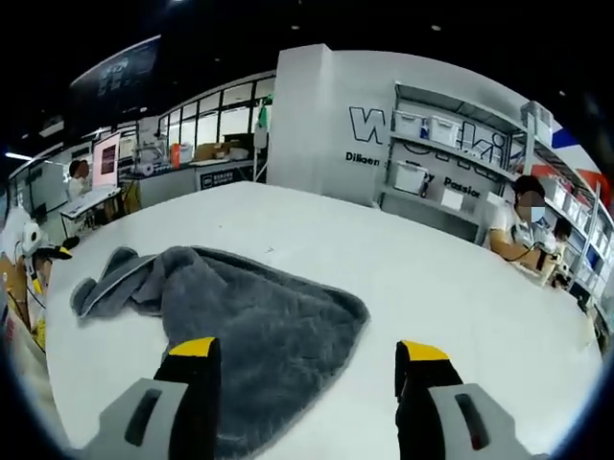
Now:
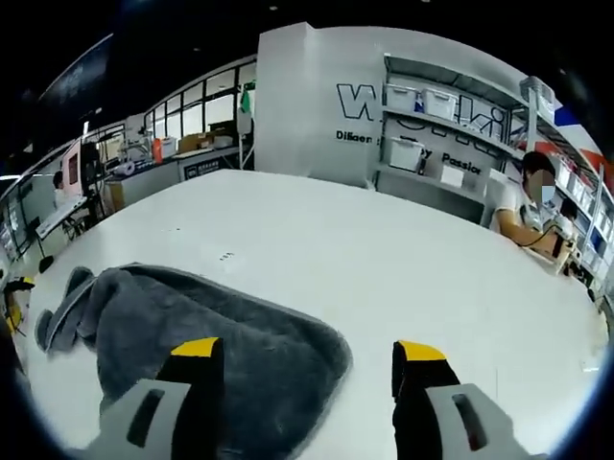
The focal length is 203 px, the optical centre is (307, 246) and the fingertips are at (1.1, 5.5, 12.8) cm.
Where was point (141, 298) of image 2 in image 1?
[208, 271]
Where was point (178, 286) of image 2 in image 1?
[237, 266]
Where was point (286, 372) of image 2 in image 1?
[325, 324]
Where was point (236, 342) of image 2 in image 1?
[292, 304]
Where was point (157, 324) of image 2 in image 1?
[224, 291]
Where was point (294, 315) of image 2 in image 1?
[327, 289]
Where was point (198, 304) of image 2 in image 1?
[260, 277]
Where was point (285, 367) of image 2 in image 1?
[324, 321]
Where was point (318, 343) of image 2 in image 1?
[348, 305]
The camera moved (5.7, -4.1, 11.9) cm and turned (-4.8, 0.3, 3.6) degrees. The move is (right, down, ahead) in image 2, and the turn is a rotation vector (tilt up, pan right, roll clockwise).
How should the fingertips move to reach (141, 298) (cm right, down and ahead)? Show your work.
Match in image 1: (208, 271)
Lens distortion: too large to triangulate
Estimated depth: about 19.7 cm
Right of the camera: about -22.3 cm
Down from the camera: about 7.0 cm
From the fingertips = (right, down, depth) - fingertips = (-22.3, 7.0, 19.7) - (1.1, 5.5, 12.8) = (-23.4, 1.5, 6.9) cm
Between the fingers? no
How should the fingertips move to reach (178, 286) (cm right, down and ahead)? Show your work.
Match in image 1: (237, 266)
Lens distortion: too large to triangulate
Estimated depth: about 25.4 cm
Right of the camera: about -19.2 cm
Down from the camera: about 6.0 cm
From the fingertips = (right, down, depth) - fingertips = (-19.2, 6.0, 25.4) - (1.1, 5.5, 12.8) = (-20.3, 0.5, 12.6) cm
Between the fingers? no
